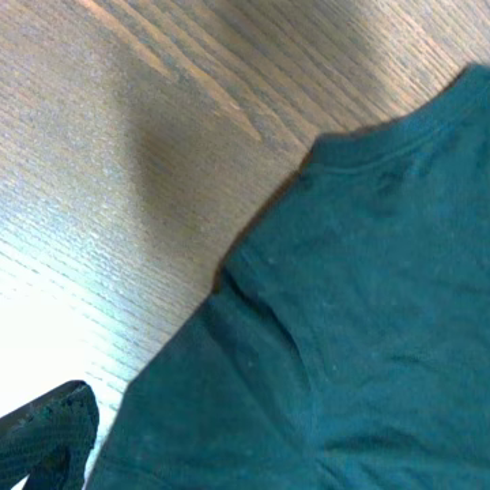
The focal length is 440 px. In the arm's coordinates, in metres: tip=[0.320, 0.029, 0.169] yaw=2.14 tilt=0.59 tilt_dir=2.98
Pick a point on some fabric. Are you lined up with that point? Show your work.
Fabric: pixel (433, 279)
Where the gripper would land: (176, 293)
Offset right in the picture ~ 0.188 m
Offset up in the picture ~ 0.003 m
Picture right, in the arm's axes = (cos(yaw), sin(yaw)) = (cos(2.14), sin(2.14)) = (-0.539, 0.842)
Picture up, in the arm's axes = (-sin(yaw), cos(yaw)) = (-0.842, -0.539)
Move = offset right * picture right + offset up * picture up = 0.188 * (-0.539, 0.842) + 0.003 * (-0.842, -0.539) = (-0.104, 0.157) m
Goal = tip + move = (0.320, 0.029) + (-0.104, 0.157) = (0.216, 0.186) m
Length of the move = sqrt((-0.104)**2 + 0.157**2) = 0.188 m
Lined up (within 0.02 m)? 0.188 >= 0.02, so no
